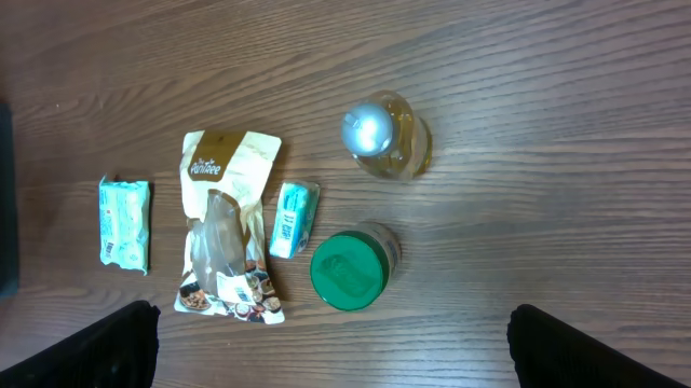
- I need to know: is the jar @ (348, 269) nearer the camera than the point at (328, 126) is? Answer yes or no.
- Yes.
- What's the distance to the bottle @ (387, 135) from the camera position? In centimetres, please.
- 20 cm.
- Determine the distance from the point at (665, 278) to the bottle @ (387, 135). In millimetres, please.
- 280 mm.
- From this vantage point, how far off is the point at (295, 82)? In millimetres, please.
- 393 mm.
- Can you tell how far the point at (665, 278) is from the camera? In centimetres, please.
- 29 cm.
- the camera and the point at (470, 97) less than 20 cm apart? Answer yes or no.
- No.
